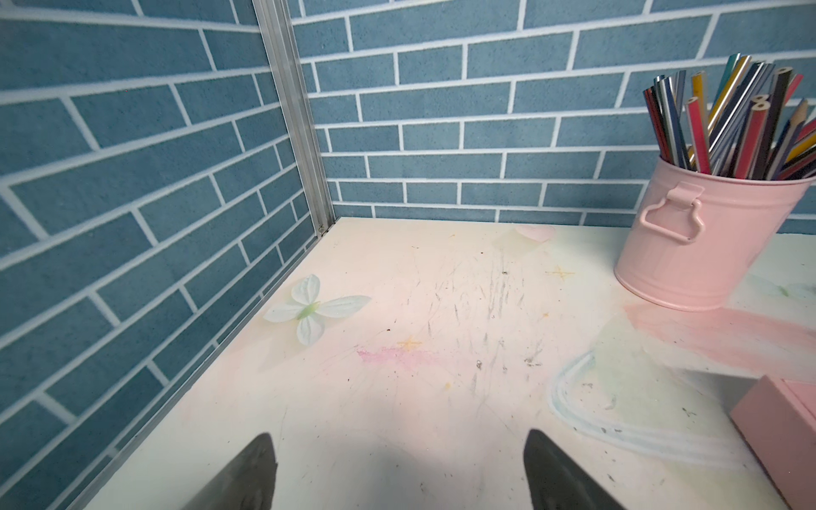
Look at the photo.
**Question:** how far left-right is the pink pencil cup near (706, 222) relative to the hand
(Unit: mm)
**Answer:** 254 mm right

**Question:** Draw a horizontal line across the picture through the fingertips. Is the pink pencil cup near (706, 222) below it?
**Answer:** no

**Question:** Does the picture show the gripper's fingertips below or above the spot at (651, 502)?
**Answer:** above

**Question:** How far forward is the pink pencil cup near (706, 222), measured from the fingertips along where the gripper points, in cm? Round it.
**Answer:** 16 cm

